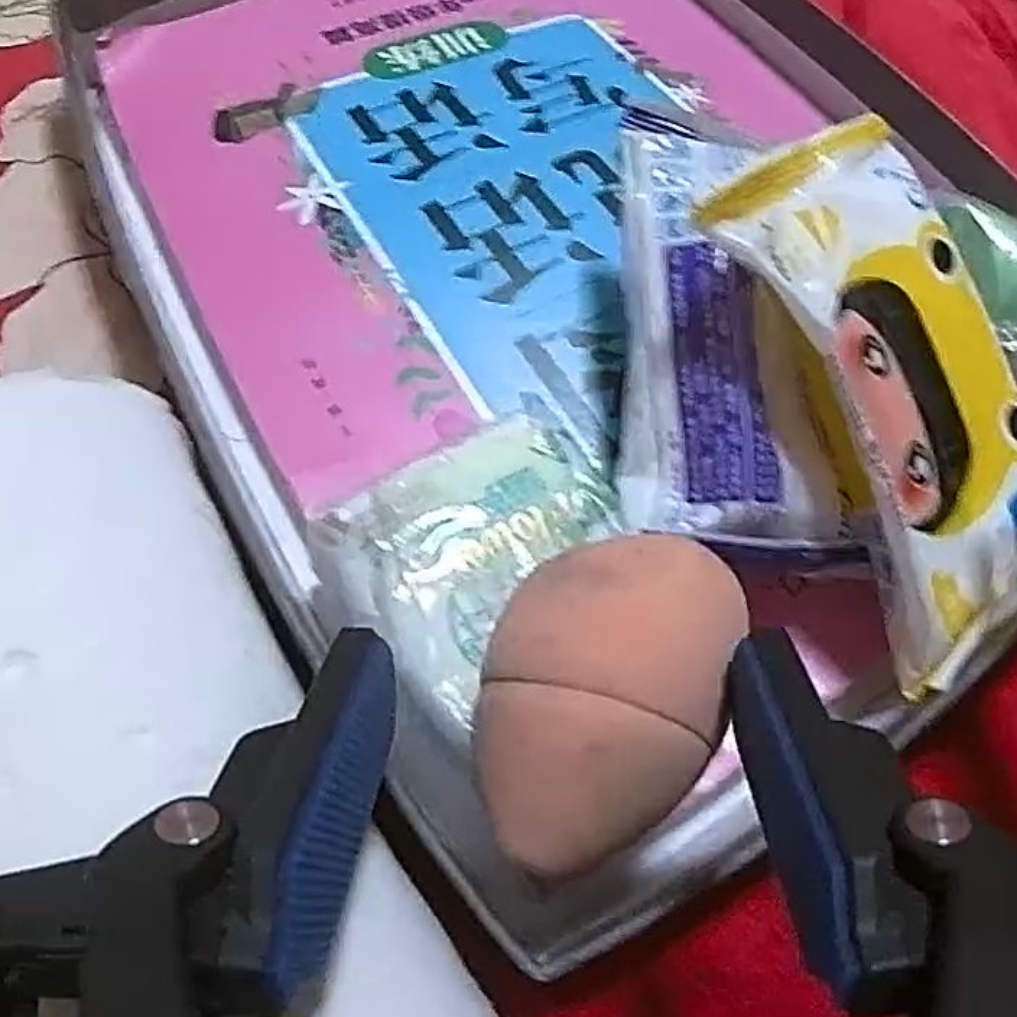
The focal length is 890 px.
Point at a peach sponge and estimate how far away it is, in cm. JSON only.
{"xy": [595, 686], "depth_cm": 11.5}
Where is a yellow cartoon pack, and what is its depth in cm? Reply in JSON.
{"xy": [928, 397], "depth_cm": 17.6}
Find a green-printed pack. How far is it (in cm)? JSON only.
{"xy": [436, 571], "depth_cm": 15.5}
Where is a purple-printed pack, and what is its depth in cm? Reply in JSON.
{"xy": [718, 354], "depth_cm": 17.5}
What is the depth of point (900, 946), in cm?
6.5
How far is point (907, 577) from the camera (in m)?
0.163
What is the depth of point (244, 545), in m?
0.163
